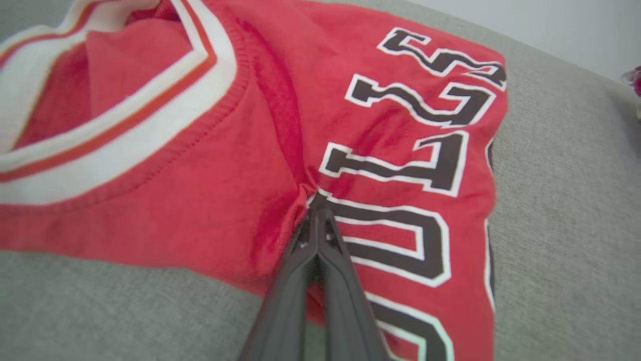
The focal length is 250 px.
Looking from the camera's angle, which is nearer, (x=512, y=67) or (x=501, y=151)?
(x=501, y=151)

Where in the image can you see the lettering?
(402, 169)

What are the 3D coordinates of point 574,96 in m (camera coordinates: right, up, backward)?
(0.187, 0.062, -0.171)

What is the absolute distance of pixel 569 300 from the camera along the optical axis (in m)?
0.095

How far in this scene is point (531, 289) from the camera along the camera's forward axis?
0.096 meters

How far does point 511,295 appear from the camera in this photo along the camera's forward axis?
0.311 feet

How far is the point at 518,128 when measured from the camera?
0.141 meters

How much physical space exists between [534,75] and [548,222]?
0.130 metres

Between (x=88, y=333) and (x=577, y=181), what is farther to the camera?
(x=577, y=181)

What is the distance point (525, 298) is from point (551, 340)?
0.054ft

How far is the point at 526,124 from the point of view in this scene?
0.145m

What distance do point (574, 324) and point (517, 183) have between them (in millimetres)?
63

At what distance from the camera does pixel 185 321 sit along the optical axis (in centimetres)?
9.0

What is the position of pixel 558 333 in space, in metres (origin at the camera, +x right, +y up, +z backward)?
(0.092, -0.059, -0.089)

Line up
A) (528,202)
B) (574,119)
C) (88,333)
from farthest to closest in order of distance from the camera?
1. (574,119)
2. (528,202)
3. (88,333)

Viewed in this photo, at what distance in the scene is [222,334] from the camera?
88 mm

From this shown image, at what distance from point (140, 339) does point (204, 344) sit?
0.024m

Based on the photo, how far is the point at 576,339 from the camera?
0.089 m
